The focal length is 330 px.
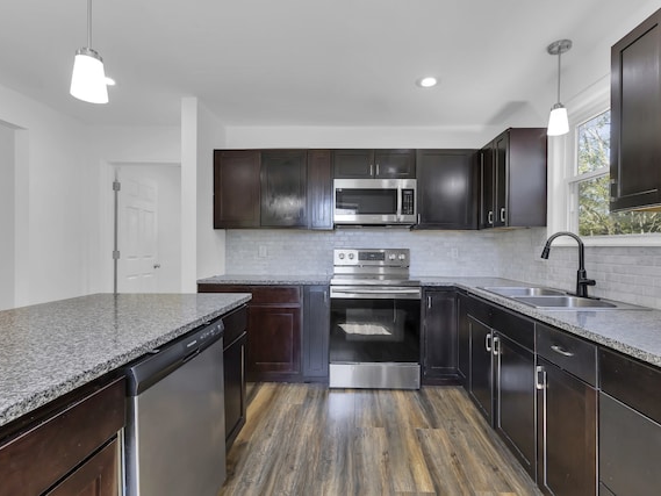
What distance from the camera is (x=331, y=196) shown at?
317 cm

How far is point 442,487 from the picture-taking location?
1.65m

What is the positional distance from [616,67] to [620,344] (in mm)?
1246

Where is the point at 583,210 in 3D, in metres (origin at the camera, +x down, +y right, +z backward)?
(-0.26, 1.77, -2.24)

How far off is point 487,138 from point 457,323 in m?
1.94

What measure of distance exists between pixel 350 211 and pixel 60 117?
289 cm

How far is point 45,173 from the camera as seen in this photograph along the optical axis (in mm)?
3119

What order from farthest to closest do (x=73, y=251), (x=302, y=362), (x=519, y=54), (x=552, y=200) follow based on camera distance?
(x=73, y=251) → (x=302, y=362) → (x=552, y=200) → (x=519, y=54)

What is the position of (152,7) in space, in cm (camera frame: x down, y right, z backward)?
(-125, -92, -177)

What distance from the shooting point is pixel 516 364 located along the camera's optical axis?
1772 mm

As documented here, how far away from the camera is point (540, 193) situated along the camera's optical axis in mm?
2502

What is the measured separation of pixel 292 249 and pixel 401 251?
1132mm

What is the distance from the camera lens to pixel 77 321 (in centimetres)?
133

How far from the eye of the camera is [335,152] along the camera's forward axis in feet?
10.4

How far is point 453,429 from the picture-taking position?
2175 millimetres

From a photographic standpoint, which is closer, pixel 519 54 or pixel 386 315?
pixel 519 54

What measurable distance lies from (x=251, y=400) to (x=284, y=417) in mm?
416

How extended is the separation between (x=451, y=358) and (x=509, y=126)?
7.41 feet

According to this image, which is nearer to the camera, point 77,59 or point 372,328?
point 77,59

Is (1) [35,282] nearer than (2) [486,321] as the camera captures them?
No

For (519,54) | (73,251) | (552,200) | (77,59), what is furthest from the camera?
(73,251)

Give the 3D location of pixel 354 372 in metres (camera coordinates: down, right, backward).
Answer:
(1.06, 0.21, -2.81)

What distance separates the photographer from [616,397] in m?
1.09
